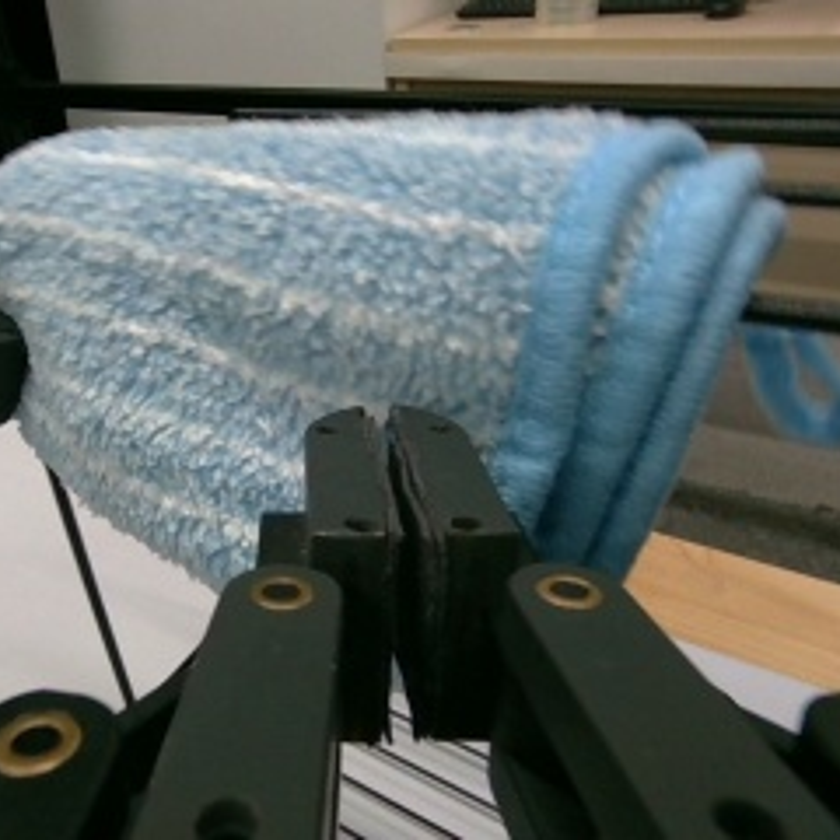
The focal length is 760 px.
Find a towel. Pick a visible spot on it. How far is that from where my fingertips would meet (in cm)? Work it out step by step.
Where the fingertips would meet: pixel (370, 463), depth ≈ 11.2 cm
Towel: pixel (306, 299), depth ≈ 13.4 cm
Ahead = object depth − fingertip depth = 13.4 − 11.2 = 2.2 cm
Right of the fingertips ≈ -0.9 cm
Down from the fingertips ≈ -2.8 cm
Total distance = √(ahead² + right² + down²) = √(2.2² + (-0.9)² + (-2.8)²) = 3.7 cm
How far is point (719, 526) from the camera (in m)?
1.308
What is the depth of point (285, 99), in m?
1.166
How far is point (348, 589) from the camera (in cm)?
7.6
